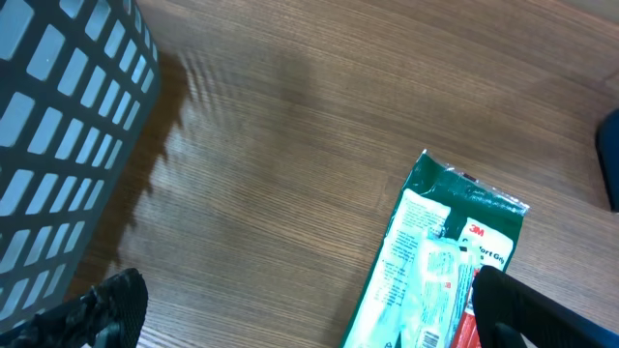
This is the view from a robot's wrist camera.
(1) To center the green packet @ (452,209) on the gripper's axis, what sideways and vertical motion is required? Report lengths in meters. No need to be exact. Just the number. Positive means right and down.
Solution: (+0.15, +0.10)
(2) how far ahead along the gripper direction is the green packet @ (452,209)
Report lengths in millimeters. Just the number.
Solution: 205
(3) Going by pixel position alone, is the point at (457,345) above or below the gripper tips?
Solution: below
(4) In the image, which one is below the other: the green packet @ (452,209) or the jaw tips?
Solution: the jaw tips
